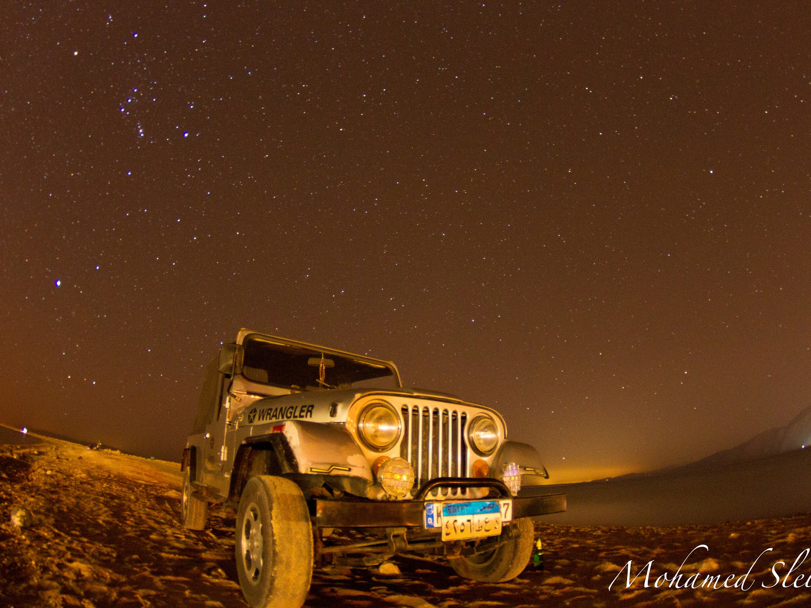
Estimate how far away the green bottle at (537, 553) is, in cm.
446.9
